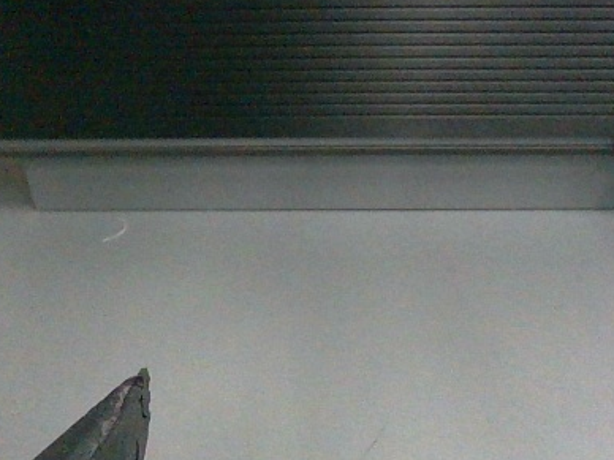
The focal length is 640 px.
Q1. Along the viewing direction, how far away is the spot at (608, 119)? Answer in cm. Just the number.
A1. 120

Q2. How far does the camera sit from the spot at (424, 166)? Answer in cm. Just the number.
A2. 133

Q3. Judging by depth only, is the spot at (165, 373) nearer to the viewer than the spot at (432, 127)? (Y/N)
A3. Y.

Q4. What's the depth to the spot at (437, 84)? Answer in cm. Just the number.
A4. 120

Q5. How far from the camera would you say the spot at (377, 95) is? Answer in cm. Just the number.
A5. 122

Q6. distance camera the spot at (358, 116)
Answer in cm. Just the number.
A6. 124

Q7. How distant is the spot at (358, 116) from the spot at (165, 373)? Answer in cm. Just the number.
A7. 61

